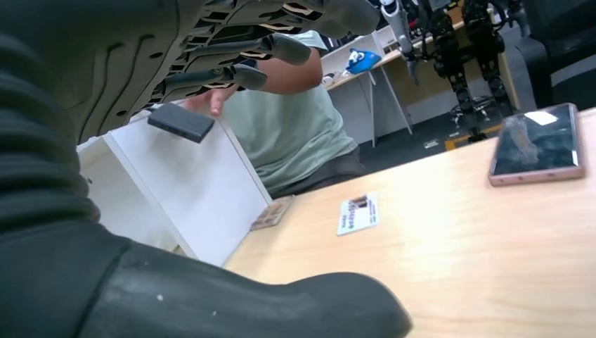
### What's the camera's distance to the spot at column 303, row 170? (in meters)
roughly 0.850 m

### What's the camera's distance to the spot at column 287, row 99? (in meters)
roughly 0.827 m

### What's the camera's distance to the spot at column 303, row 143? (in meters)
roughly 0.861 m

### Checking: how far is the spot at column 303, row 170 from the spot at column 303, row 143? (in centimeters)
roughly 7.6 cm

